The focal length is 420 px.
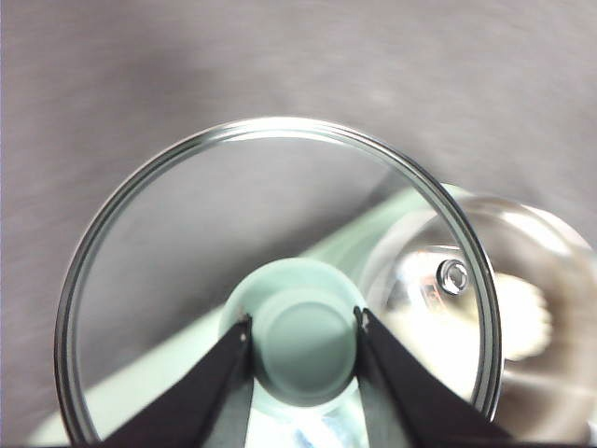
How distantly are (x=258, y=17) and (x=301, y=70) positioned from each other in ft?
0.223

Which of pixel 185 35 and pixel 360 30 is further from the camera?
pixel 360 30

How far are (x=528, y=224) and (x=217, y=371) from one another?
0.863 feet

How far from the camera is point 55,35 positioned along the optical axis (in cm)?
37.8

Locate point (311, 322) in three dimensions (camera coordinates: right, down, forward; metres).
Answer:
(0.001, 0.025, 0.107)

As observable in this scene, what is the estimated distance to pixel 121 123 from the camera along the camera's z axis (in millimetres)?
371

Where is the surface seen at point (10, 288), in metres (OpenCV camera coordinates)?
(-0.229, 0.050, 0.331)

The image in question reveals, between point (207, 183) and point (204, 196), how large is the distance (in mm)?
12

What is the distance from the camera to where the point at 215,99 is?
0.389 meters

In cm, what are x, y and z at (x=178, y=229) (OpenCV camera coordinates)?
(-10.8, 0.4, 36.1)

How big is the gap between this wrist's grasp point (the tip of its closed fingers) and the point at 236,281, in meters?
0.246

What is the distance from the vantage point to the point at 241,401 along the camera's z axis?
10.2 centimetres

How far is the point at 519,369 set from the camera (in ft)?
0.892

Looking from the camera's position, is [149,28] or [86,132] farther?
[149,28]

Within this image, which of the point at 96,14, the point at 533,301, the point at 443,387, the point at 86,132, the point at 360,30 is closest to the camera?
the point at 443,387

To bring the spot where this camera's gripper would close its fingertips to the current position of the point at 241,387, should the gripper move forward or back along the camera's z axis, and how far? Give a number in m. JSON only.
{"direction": "back", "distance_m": 0.023}

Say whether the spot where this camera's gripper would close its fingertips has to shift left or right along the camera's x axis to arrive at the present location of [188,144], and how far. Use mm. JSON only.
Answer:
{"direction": "left", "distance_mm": 43}

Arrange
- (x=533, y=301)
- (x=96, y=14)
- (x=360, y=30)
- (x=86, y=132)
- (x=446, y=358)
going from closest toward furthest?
(x=446, y=358), (x=533, y=301), (x=86, y=132), (x=96, y=14), (x=360, y=30)

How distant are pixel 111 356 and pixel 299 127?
269 mm

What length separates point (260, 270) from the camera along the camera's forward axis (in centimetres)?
12.3

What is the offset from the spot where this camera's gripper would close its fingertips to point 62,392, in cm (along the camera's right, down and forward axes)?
(-8.0, 2.5, 1.6)

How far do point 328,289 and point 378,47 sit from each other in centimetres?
37.6

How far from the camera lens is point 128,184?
149 millimetres

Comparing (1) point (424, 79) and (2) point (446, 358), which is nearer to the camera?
(2) point (446, 358)

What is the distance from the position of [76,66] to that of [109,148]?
8.2 cm

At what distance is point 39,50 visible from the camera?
0.372 m

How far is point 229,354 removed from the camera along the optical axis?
0.096 meters
